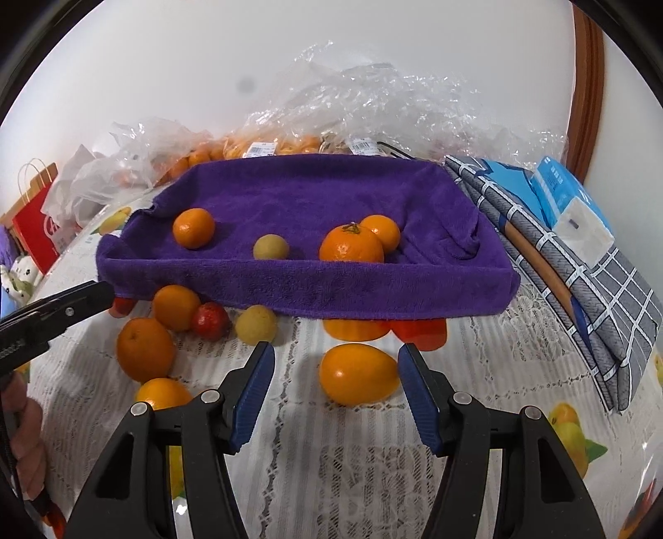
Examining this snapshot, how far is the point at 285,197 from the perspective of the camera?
27.4cm

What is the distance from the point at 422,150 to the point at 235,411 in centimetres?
38.7

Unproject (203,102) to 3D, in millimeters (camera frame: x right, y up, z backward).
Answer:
(-264, 360, -364)

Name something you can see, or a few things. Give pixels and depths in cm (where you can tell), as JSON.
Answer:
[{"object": "red fruit", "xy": [210, 320], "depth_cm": 14.1}, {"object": "oval orange mango", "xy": [358, 373], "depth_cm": 10.4}, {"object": "red paper bag", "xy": [37, 224]}, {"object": "purple towel-lined tray", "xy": [314, 285], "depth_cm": 14.9}, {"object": "folded checked cloth", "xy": [580, 265]}, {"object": "blue tissue pack", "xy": [571, 207]}]

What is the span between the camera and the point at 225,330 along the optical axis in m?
0.148

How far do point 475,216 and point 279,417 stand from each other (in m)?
0.213

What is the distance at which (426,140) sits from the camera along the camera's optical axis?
347 millimetres

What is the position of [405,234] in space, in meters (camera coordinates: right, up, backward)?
(0.062, 0.043, -0.221)

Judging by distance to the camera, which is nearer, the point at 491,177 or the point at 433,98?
the point at 491,177

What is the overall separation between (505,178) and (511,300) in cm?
18.5

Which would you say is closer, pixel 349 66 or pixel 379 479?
pixel 379 479

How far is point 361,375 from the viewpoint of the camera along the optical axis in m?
0.105

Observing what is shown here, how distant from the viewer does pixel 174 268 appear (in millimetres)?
148

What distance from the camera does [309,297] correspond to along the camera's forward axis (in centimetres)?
15.5

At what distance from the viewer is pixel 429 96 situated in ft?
1.076

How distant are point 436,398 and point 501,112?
1.778ft

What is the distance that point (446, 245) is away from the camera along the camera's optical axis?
0.672 ft

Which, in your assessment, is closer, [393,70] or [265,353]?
[265,353]
